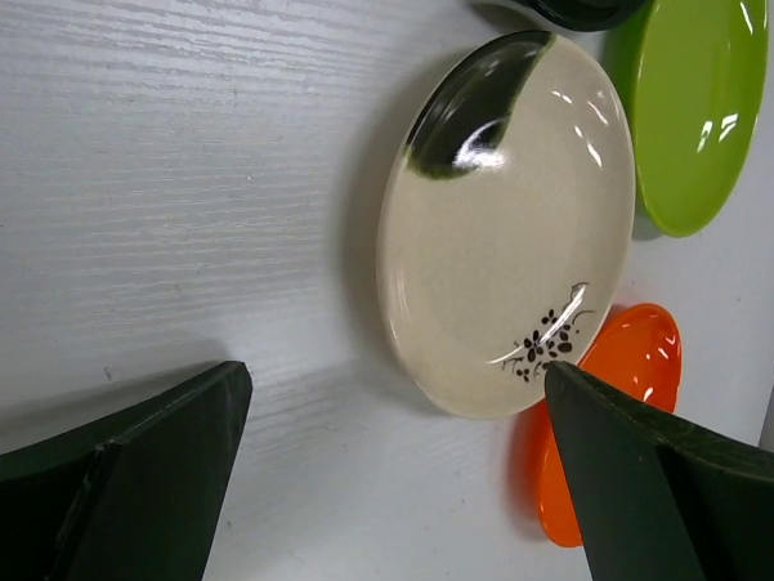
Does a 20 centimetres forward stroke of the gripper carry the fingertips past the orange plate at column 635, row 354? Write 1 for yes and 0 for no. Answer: 1
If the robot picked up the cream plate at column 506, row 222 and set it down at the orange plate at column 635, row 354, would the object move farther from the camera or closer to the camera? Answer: Farther.
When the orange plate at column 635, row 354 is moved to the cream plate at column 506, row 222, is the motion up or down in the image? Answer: Up.
